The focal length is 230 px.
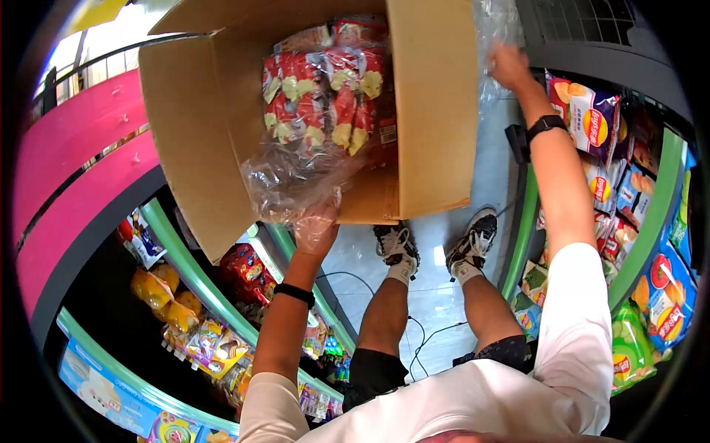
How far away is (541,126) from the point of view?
23.8cm

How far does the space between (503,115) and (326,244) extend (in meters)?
0.582

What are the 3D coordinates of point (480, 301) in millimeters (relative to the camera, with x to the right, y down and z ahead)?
(299, 206, 479)

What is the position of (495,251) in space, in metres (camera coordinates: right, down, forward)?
(0.535, 0.132, 0.777)

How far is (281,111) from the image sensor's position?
0.457 metres

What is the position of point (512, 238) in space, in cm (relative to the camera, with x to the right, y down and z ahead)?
(58.7, 7.6, 73.0)

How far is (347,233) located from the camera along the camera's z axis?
1780mm

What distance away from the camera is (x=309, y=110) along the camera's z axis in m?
0.429

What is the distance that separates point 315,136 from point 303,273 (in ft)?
0.939

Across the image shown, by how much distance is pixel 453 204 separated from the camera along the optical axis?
1.427 ft

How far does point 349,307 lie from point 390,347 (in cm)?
77.3

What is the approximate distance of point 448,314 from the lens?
107.5 cm

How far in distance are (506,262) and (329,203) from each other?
31.21 inches

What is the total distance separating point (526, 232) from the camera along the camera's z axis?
557 millimetres

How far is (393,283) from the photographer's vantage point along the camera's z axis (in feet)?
2.113

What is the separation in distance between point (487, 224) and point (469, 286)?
228 millimetres

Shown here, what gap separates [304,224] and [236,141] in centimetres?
22.8

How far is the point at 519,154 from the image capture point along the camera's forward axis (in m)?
0.305
